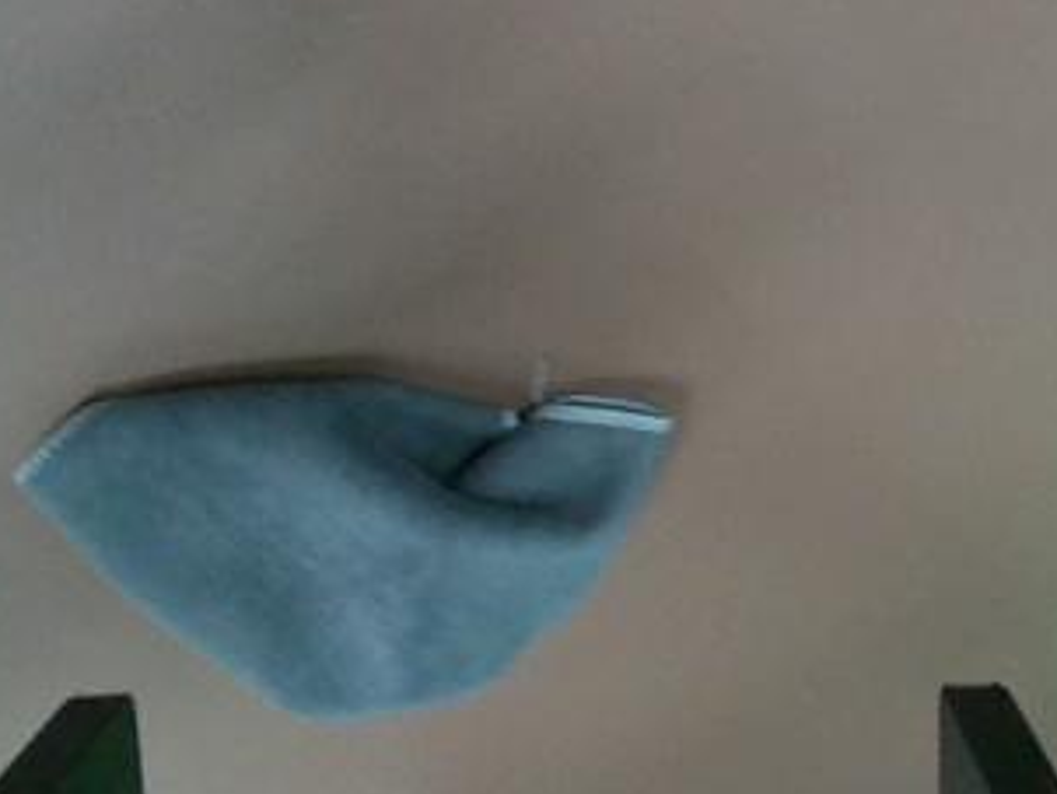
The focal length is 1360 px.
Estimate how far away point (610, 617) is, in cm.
57.2
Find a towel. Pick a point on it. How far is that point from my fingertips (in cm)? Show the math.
Where the fingertips would meet: pixel (545, 704), depth ≈ 16.4 cm
Towel: pixel (348, 543), depth ≈ 48.0 cm
Ahead = object depth - fingertip depth = 48.0 - 16.4 = 31.6 cm
Right of the fingertips ≈ -9.1 cm
Down from the fingertips ≈ 5.8 cm
Total distance = √(ahead² + right² + down²) = √(31.6² + (-9.1)² + 5.8²) = 33.4 cm
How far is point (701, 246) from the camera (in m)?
0.473
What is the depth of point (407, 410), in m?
0.491
